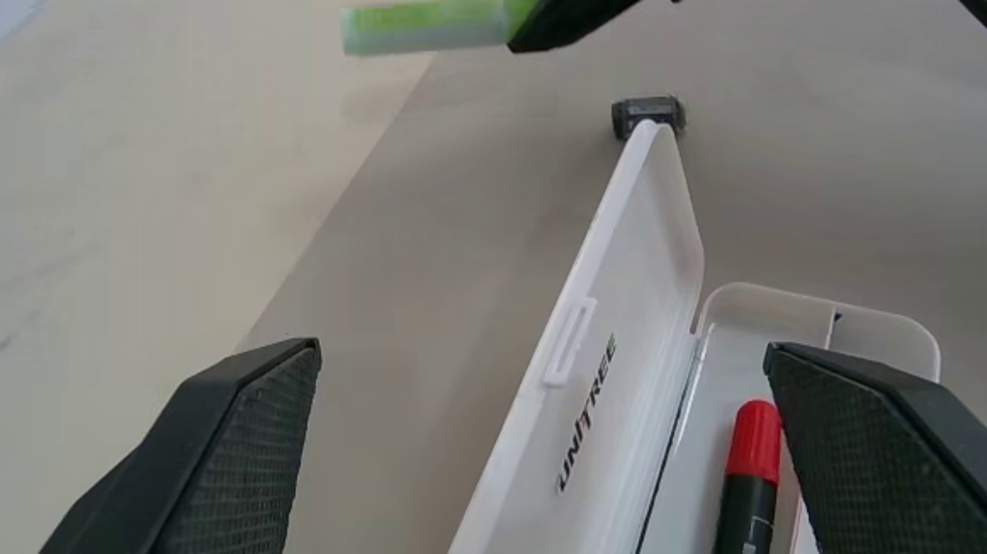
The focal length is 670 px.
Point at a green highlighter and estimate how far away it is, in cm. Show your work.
Location: (486, 19)
Opposite edges: (342, 36), (527, 15)
Size in pixels = sqrt((527 - 342)**2 + (36 - 15)**2) = 186 px
Real size ~ 7.6 cm
Depth = focal length * real size / size in pixels = 670 * 7.6 / 186 = 27.4 cm
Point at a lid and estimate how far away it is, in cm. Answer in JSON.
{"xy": [554, 490], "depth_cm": 17.0}
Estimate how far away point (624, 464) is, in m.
0.21
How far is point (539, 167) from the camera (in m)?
0.30
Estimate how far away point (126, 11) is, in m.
0.42
